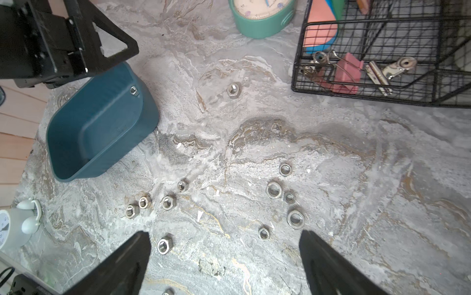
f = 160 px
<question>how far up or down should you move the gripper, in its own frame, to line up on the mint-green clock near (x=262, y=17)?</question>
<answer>5.8 in up</answer>
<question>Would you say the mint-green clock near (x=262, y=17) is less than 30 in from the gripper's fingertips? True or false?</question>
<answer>True</answer>
